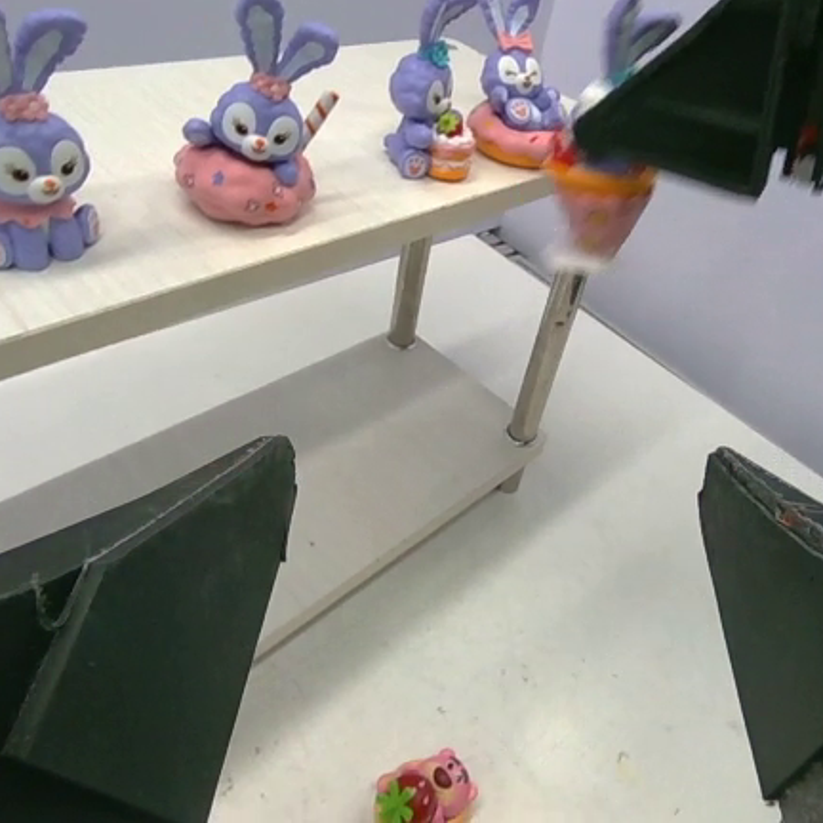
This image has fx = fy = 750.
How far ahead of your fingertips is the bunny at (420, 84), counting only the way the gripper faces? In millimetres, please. 250 millimetres
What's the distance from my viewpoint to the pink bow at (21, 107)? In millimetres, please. 233 millimetres
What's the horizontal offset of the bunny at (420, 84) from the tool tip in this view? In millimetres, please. Left by 46 millimetres
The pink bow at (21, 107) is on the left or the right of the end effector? Left
